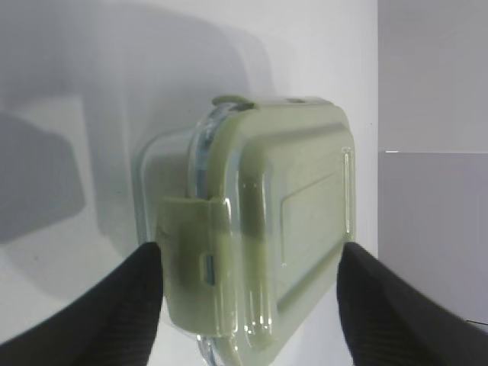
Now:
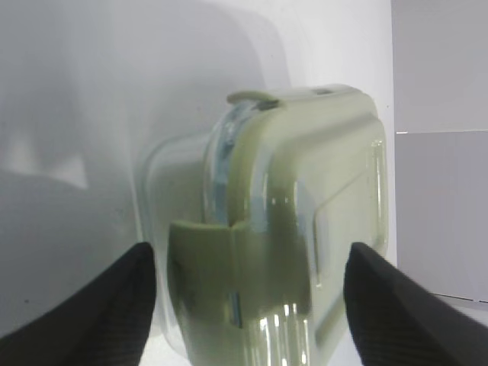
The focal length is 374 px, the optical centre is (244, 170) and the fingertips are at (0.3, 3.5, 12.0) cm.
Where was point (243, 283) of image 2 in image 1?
[215, 246]
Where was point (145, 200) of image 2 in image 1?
[139, 185]
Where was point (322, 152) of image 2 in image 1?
[290, 150]
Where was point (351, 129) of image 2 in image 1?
[319, 132]
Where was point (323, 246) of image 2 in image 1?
[288, 229]
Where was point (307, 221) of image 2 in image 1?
[274, 206]
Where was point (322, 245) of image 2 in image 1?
[287, 228]
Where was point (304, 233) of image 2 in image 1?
[270, 214]
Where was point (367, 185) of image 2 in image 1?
[336, 186]
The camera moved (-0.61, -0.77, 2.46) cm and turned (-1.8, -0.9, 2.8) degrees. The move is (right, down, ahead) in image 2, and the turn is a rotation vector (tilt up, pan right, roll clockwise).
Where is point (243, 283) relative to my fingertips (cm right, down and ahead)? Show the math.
Match in image 1: (215, 246)
Lens distortion: small
Corrected for the turn = (215, 246) rotated by (1.8, 0.9, -2.8) degrees = (224, 235)
Shift in y = 235 − 283 = -48 px
Pixels from centre = 235 − 170 = 65 px
Depth = (focal length × move down − pixels from centre × move ahead) / shift = (374 × (-0.77) − 65 × 2.46) / (-48) = (-287.98 − 159.9) / (-48) = -447.88 / (-48) = 9.3 cm
Right of the camera = (x − centre x) × depth / focal length = (243 − 244) × 9.3 / 374 = 0.0 cm
Down from the camera = (y − centre y) × depth / focal length = (283 − 170) × 9.3 / 374 = 2.8 cm
From the fingertips = (right, down, depth) − fingertips = (0.0, 2.8, 9.3) − (0.3, 3.5, 12.0) = (-0.3, -0.7, -2.7) cm
Between the fingers? maybe
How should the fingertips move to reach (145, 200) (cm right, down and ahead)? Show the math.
Match in image 1: (139, 185)
Lens distortion: small
Corrected for the turn = (139, 185) rotated by (1.8, 0.9, -2.8) degrees = (146, 178)
Shift in y = 178 − 200 = -22 px
Pixels from centre = 178 − 170 = 8 px
Depth = (focal length × move down − pixels from centre × move ahead) / shift = (374 × (-0.77) − 8 × 2.46) / (-22) = (-287.98 − 19.68) / (-22) = -307.66 / (-22) = 14.0 cm
Right of the camera = (x − centre x) × depth / focal length = (145 − 244) × 14.0 / 374 = -3.7 cm
Down from the camera = (y − centre y) × depth / focal length = (200 − 170) × 14.0 / 374 = 1.1 cm
From the fingertips = (right, down, depth) − fingertips = (-3.7, 1.1, 14.0) − (0.3, 3.5, 12.0) = (-4.0, -2.4, 2.0) cm
Between the fingers? no
